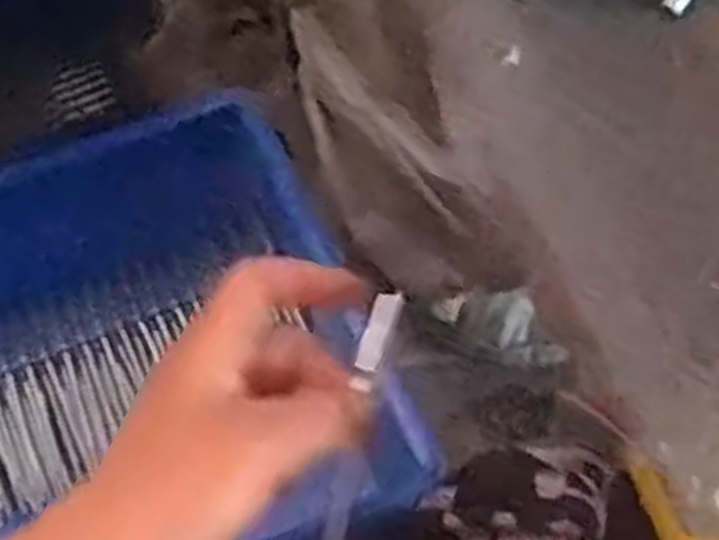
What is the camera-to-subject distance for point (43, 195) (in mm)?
638

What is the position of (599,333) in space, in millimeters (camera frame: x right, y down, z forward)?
(79, 21, 323)

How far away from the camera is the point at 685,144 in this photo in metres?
0.37

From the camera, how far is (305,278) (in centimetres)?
39.0

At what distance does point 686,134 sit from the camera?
0.37 metres

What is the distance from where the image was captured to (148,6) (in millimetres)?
962

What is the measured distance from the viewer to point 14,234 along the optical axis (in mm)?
637

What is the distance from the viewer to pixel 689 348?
0.32 metres

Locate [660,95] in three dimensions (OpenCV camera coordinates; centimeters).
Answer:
(11.5, -6.6, 37.6)

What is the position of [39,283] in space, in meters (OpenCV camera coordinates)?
(-0.205, 0.009, 0.646)

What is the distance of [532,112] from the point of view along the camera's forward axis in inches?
14.43

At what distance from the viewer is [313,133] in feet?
2.91
